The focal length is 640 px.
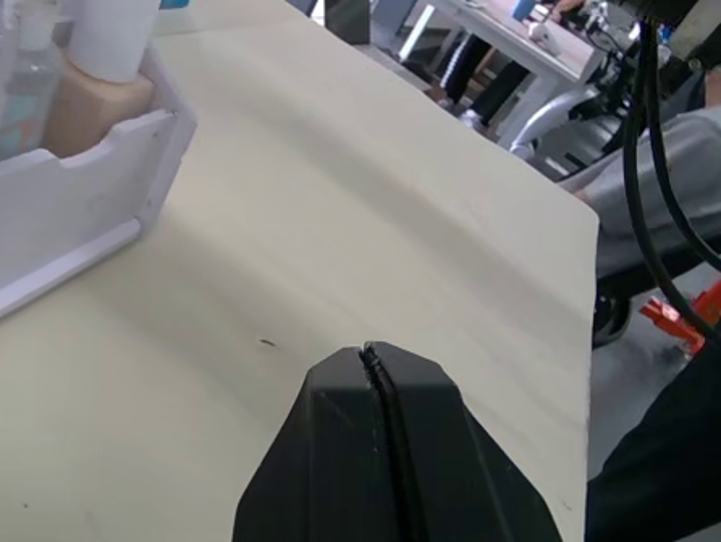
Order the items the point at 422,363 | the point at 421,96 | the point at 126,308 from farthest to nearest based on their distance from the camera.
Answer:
the point at 421,96 → the point at 126,308 → the point at 422,363

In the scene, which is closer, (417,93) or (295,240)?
(295,240)

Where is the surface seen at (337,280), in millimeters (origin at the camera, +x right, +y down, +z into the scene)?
(-13, 5, 346)

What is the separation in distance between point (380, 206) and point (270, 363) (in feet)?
0.67

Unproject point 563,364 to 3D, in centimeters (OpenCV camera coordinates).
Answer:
(12.4, 5.8, 39.8)

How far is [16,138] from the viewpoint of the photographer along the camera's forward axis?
0.19 m

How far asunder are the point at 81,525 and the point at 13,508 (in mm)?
20

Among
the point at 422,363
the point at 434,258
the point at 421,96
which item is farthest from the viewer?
the point at 421,96

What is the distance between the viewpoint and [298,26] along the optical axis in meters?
0.69

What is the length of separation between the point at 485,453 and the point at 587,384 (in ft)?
1.15

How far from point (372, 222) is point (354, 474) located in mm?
361

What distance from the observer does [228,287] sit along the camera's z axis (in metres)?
0.30

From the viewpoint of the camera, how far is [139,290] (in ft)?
0.88

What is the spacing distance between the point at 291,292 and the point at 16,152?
15.4cm

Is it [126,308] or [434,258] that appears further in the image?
[434,258]

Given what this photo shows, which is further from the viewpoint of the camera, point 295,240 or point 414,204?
point 414,204

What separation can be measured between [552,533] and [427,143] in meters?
0.56

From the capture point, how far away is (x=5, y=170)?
0.18 m

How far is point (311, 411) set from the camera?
0.07 meters

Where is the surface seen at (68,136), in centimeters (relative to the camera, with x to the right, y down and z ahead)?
(-10.5, -4.9, 22.3)

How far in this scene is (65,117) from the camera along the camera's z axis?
0.717 feet

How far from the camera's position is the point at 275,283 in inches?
12.41

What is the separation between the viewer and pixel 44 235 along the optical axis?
0.699 ft
